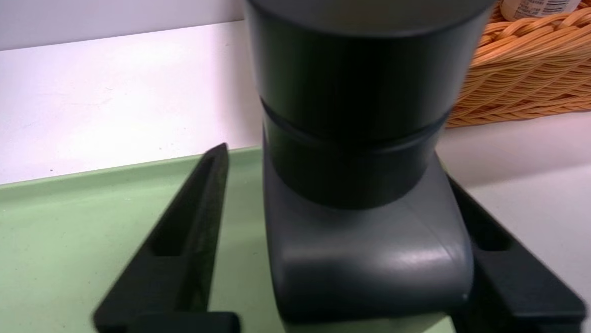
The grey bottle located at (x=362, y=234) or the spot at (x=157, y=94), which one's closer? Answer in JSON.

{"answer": "grey bottle located at (x=362, y=234)"}

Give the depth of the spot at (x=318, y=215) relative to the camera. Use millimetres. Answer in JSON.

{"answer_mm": 59}

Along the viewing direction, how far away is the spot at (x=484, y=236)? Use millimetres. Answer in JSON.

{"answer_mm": 88}

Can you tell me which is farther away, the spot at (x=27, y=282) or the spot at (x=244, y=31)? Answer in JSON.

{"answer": "spot at (x=244, y=31)"}

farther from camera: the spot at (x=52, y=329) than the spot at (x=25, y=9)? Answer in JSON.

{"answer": false}

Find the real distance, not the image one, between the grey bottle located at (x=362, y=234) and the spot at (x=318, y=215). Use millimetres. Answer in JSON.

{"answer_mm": 8}

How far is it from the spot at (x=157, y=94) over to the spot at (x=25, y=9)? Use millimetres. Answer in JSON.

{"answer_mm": 138}

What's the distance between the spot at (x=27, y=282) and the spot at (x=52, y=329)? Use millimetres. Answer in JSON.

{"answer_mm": 30}

